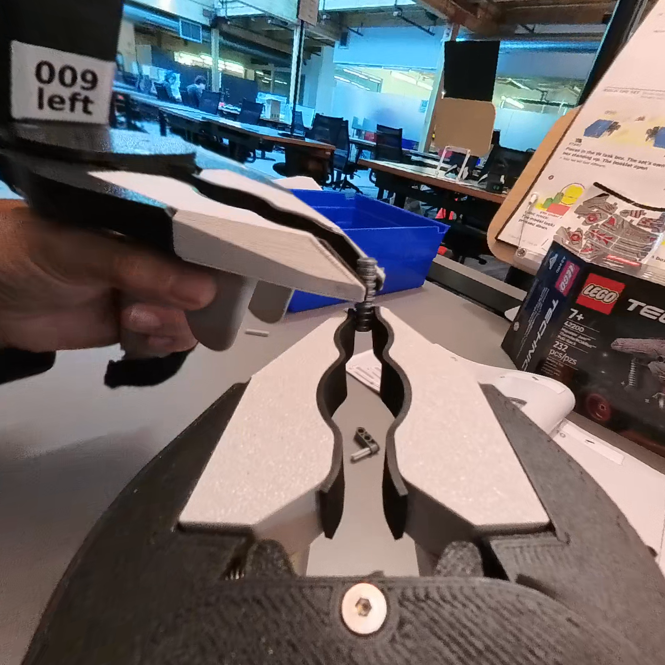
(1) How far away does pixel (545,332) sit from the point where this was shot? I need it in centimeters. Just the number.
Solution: 37.2
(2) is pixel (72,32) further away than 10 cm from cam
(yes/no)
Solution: yes
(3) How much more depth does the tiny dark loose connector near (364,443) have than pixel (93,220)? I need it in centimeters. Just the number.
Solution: 14.6
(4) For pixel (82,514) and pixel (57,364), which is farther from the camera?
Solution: pixel (57,364)
